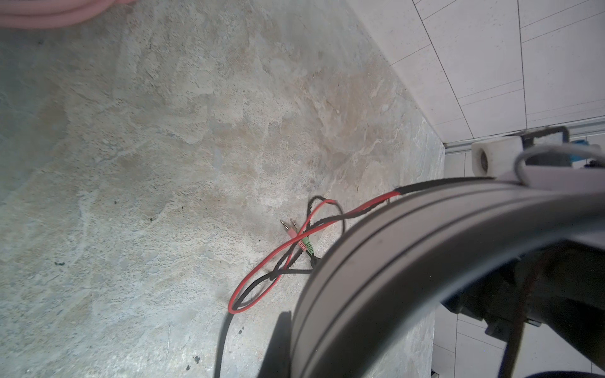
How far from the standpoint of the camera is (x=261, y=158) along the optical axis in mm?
249

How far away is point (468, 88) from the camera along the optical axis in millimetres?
534

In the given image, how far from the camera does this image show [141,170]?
173mm

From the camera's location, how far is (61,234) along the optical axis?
14.4 centimetres

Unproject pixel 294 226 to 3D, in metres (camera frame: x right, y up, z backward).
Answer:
(0.003, -0.033, -0.283)

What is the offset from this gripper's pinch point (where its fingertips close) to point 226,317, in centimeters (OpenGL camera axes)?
(-6.8, -6.3, -12.7)

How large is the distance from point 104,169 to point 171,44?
117 mm

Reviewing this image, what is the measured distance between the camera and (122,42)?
0.165 meters

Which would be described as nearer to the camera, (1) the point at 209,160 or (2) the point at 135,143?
(2) the point at 135,143

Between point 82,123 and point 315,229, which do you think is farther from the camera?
point 315,229

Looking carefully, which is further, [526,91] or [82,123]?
[526,91]

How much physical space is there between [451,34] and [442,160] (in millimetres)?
412

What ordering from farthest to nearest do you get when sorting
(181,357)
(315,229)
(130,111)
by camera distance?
(315,229)
(181,357)
(130,111)

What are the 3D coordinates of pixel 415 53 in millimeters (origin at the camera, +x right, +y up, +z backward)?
(273, 306, -467)

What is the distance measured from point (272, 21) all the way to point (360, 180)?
26.3cm

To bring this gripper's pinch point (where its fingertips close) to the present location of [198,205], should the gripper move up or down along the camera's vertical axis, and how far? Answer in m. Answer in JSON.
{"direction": "up", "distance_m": 0.047}

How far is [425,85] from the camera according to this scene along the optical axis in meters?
0.547

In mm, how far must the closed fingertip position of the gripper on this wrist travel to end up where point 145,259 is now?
146

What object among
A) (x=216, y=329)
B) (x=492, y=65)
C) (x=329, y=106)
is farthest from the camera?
(x=492, y=65)

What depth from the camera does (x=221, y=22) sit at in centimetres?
21.7

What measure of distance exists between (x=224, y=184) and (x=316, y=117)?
17.1 centimetres

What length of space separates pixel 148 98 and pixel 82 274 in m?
0.135

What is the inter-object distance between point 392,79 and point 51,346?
62.0 cm

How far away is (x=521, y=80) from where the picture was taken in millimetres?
484

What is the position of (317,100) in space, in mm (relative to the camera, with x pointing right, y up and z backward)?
(37, 139, -312)

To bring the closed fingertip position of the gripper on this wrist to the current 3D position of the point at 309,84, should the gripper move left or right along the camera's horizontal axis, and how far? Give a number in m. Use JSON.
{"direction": "right", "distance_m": 0.025}

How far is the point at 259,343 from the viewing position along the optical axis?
0.811 ft
